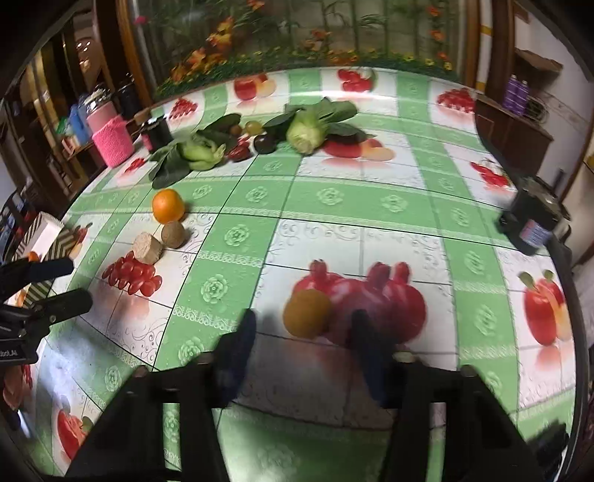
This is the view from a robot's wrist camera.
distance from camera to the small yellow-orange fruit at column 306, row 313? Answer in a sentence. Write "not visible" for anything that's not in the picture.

I'd say 4.5in.

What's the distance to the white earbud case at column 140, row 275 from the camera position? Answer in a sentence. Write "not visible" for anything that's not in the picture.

not visible

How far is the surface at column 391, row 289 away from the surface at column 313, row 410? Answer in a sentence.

I'd say 3.5in.

